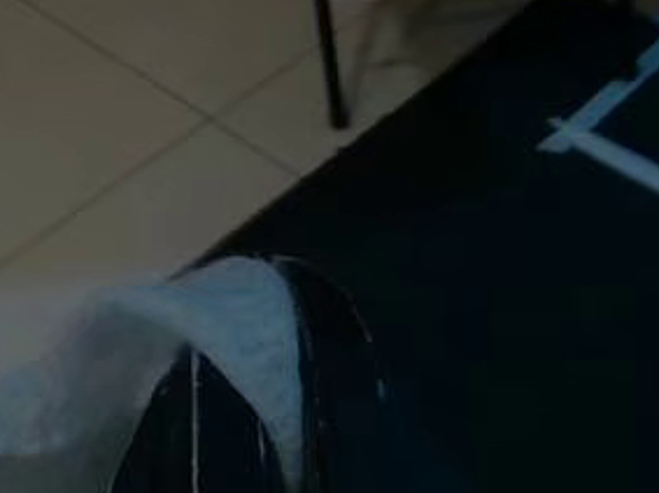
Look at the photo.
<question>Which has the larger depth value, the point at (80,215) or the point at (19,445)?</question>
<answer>the point at (80,215)</answer>
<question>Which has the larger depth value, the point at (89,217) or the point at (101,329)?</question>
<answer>the point at (89,217)</answer>
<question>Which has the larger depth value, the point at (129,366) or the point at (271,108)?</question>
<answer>the point at (271,108)</answer>
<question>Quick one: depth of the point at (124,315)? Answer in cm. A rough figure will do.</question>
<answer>9cm</answer>
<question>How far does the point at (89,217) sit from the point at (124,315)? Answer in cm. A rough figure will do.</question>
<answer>108cm</answer>
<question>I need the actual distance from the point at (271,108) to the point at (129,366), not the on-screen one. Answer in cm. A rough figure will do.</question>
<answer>119cm</answer>
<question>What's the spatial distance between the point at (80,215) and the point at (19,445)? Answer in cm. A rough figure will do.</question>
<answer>107cm</answer>
